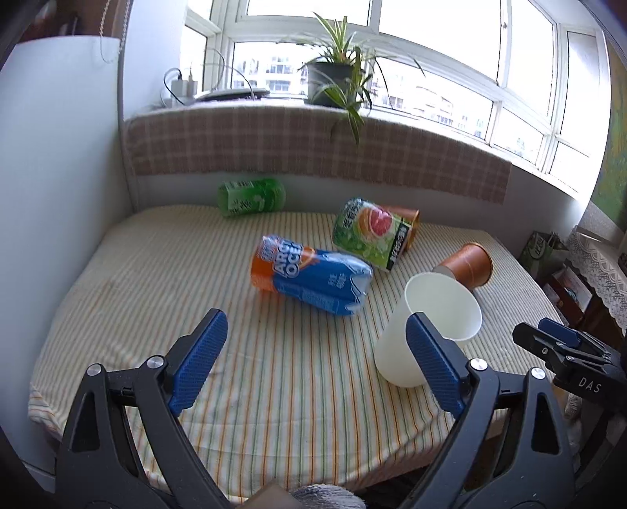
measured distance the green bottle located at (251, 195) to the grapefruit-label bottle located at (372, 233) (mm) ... 218
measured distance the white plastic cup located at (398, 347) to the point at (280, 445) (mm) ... 128
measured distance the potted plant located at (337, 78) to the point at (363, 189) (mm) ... 263
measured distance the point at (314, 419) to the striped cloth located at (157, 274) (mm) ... 262
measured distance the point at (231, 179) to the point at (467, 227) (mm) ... 594
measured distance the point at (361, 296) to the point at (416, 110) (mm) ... 1257
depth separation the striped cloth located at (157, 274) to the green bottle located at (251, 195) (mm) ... 124
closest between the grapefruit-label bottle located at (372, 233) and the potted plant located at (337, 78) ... grapefruit-label bottle
